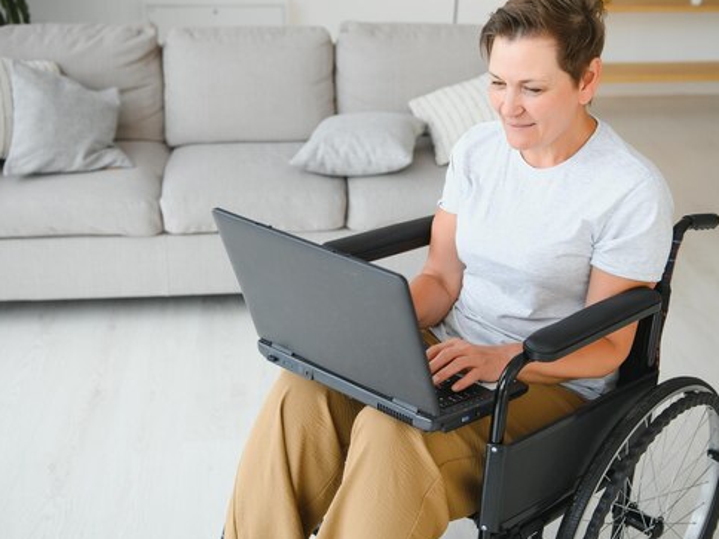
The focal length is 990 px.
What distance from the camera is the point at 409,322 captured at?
125cm

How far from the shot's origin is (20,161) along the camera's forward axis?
2662mm

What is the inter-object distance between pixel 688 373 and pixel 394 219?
86 cm

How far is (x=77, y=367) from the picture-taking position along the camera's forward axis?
2.53m

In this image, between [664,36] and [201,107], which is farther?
[664,36]

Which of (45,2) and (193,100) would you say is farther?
(45,2)

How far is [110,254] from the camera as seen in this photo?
2672mm

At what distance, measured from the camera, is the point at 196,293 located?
2.74 metres

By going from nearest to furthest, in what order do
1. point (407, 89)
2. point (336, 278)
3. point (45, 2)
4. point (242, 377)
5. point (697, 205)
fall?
1. point (336, 278)
2. point (242, 377)
3. point (407, 89)
4. point (697, 205)
5. point (45, 2)

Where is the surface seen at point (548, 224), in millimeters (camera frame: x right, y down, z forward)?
(289, -68, 1519)

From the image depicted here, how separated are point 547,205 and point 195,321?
146 cm

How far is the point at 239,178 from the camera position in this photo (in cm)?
271

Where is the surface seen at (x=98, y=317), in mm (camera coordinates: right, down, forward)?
(-731, 133, 2774)

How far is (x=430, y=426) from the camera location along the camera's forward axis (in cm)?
134

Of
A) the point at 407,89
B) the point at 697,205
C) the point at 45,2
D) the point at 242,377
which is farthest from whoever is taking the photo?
the point at 45,2

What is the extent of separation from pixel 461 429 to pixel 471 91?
161 centimetres

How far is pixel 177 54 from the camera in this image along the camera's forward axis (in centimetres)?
301

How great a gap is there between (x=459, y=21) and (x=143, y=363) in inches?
102

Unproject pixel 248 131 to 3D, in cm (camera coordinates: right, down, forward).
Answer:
(-34, -42, 302)

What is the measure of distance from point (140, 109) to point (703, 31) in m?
3.15

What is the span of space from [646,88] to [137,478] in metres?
3.70

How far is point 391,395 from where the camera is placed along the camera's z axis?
54.2 inches

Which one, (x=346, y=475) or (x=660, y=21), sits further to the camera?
(x=660, y=21)
